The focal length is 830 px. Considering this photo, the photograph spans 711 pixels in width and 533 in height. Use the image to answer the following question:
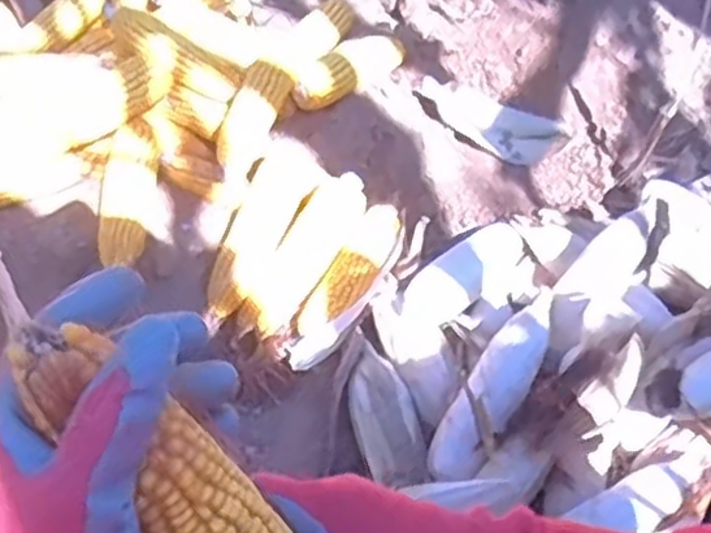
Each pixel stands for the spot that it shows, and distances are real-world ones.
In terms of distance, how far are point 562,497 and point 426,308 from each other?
0.228 meters

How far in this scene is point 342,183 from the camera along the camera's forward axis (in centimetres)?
88.2

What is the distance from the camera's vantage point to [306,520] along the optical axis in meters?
0.344

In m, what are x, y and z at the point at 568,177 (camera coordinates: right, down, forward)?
(0.267, -0.112, 1.048)

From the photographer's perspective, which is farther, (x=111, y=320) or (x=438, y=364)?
(x=438, y=364)

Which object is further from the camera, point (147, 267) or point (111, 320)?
point (147, 267)

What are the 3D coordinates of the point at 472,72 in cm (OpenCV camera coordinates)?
(15.7, -26.2, 112.1)

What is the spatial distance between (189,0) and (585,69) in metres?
0.533

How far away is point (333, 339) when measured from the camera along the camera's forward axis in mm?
851

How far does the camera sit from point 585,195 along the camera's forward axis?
1.042 m

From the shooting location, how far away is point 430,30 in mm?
1137

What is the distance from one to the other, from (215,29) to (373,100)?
0.744 feet

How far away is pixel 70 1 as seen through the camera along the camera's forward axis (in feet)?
3.559

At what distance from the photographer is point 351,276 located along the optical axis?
873 mm

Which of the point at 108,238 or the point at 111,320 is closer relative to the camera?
the point at 111,320

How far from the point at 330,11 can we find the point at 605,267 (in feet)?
1.761

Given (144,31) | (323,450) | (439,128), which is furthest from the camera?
(439,128)

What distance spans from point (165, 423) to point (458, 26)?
967 millimetres

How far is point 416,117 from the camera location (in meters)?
1.033

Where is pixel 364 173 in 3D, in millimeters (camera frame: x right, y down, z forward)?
(11, -110, 980)

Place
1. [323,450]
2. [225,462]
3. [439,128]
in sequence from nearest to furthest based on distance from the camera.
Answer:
[225,462]
[323,450]
[439,128]

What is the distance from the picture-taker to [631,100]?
110.7cm

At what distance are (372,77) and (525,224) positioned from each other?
10.87 inches
